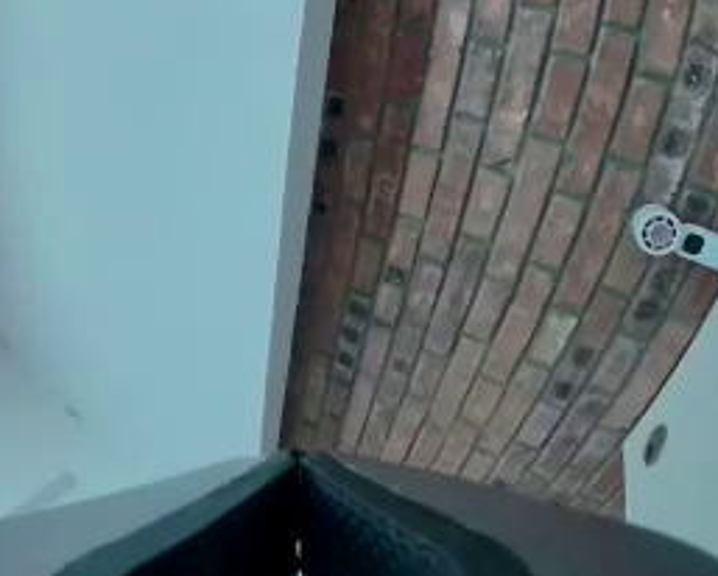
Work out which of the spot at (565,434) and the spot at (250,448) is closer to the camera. The spot at (565,434).
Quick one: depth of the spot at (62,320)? ~1159 mm.
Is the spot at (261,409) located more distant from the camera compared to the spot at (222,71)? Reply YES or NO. YES.
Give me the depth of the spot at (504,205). ~628 mm.
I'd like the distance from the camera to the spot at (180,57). ~579 mm.
